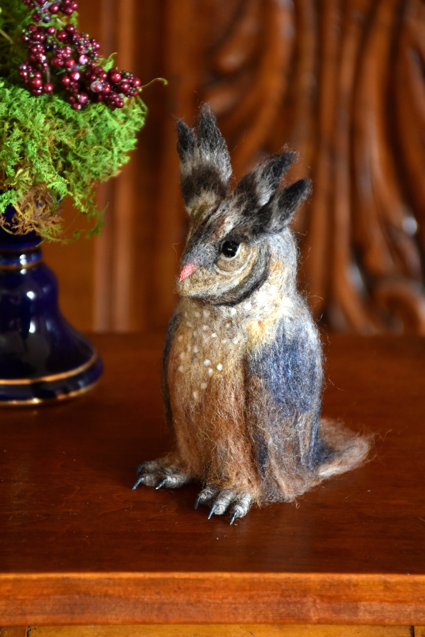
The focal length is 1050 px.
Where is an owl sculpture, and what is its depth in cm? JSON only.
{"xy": [241, 343], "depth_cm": 44.4}
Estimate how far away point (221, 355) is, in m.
0.446
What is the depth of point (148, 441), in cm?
51.9
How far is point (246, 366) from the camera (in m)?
0.444
